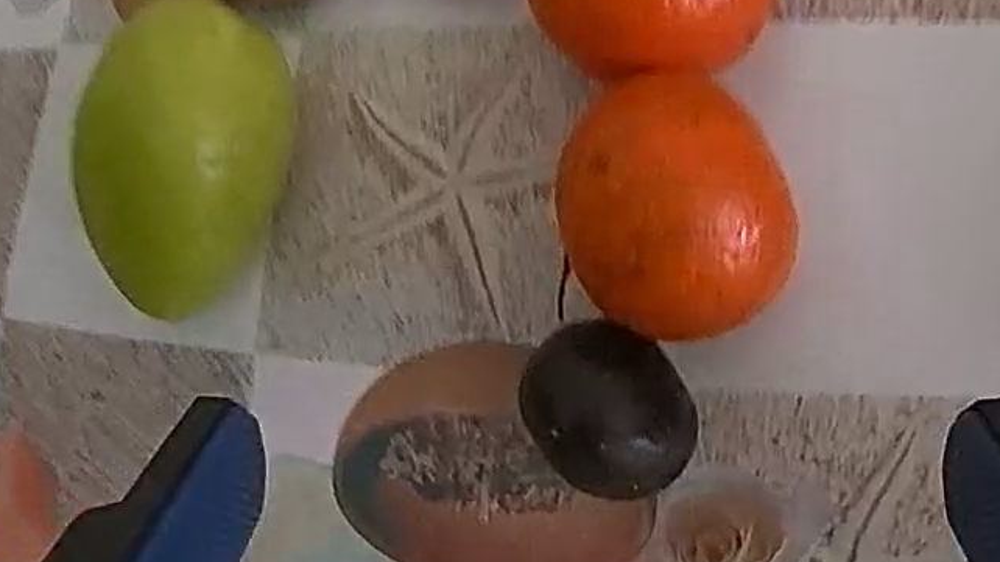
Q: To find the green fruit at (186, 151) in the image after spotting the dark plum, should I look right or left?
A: Left
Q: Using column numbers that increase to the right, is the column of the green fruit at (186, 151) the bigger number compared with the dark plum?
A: No
